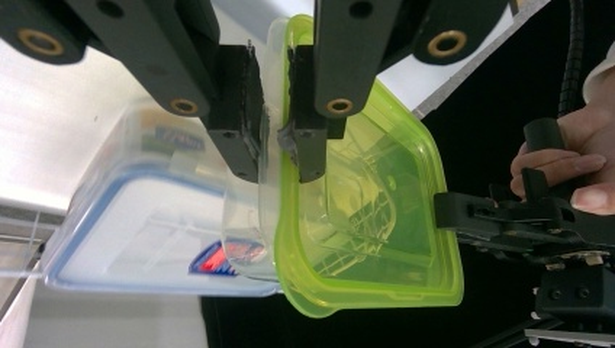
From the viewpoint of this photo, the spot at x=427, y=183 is 20.3 cm away.
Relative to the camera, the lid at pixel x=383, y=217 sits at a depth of 17.5 cm.
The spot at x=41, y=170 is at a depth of 21.7 cm.
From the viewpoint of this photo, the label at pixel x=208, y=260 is 23.0 cm away.
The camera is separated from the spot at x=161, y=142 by 17.6 cm.
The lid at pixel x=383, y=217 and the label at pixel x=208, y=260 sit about 13.4 cm from each other.
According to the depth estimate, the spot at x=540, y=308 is 22.0 cm from the camera.
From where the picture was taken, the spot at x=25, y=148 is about 20.3 cm away.
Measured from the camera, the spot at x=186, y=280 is 24.0 cm away.
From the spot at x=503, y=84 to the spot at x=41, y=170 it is 131.6 cm.
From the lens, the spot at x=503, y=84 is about 113.0 cm away.
